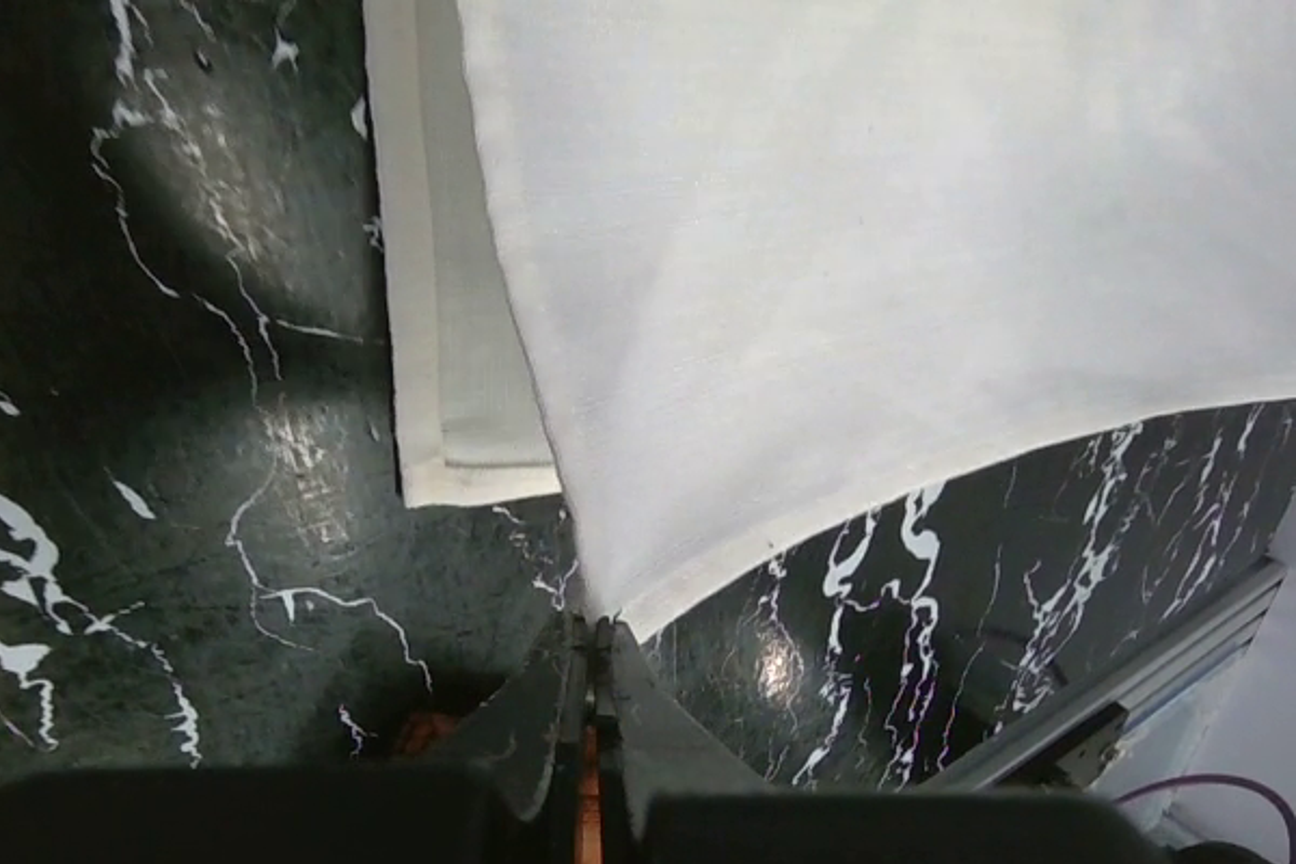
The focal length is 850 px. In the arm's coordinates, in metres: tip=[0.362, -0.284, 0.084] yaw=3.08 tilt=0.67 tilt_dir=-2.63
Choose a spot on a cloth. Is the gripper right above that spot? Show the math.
Cloth: pixel (837, 258)
Going straight down, the gripper lands at: (437, 483)
Offset right in the image ≈ 0.110 m
Offset up in the image ≈ 0.043 m
Image right, in the arm's axes = (cos(yaw), sin(yaw)) = (cos(3.08), sin(3.08)) = (-0.998, 0.062)
Image up, in the arm's axes = (-sin(yaw), cos(yaw)) = (-0.062, -0.998)
Move = offset right · image right + offset up · image up = 0.110 · (-0.998, 0.062) + 0.043 · (-0.062, -0.998) = (-0.112, -0.036) m
New position = tip + move = (0.362, -0.284) + (-0.112, -0.036) = (0.250, -0.320) m
Distance to move = √((-0.112)² + (-0.036)²) = 0.118 m
Lined up (within 0.02 m)? 0.118 ≥ 0.02, so no
